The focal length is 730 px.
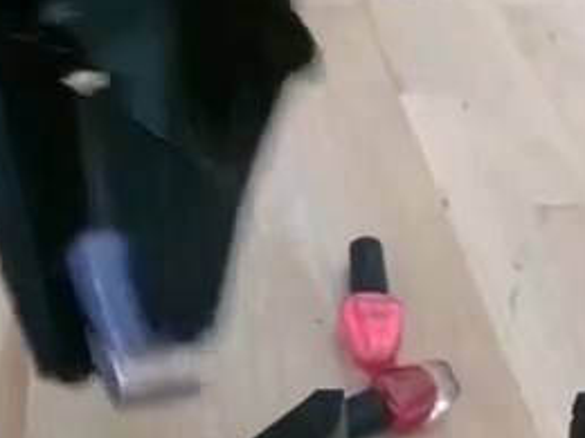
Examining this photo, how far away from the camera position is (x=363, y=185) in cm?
35.7

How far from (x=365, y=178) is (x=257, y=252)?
73mm

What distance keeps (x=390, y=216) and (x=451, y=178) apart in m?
0.044

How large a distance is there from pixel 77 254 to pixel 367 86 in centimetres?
30.8

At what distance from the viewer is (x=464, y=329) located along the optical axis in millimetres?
296

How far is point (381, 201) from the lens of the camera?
350 mm

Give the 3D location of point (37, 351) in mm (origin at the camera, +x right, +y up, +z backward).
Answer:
(-42, -22, -126)

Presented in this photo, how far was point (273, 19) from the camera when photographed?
15.4cm

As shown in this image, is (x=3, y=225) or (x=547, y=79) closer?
(x=3, y=225)

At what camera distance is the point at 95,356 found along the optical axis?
0.406ft

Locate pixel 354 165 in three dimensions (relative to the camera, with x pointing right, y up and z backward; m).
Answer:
(0.032, 0.026, -0.366)

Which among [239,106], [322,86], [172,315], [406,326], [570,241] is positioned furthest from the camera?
[322,86]

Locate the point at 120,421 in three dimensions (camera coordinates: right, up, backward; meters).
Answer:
(-0.060, -0.072, -0.260)

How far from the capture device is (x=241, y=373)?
27.6 centimetres

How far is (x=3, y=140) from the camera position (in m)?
0.137

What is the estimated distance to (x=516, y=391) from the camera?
0.275m

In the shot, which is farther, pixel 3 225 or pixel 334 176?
pixel 334 176

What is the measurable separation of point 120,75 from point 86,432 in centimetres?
16.7

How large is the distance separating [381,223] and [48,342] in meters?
0.230

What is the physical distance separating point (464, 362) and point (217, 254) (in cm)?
17.9

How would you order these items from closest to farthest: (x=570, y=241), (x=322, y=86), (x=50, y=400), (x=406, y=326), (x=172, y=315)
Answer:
(x=172, y=315)
(x=50, y=400)
(x=406, y=326)
(x=570, y=241)
(x=322, y=86)

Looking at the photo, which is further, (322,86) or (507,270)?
(322,86)

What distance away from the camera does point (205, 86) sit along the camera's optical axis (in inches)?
5.65
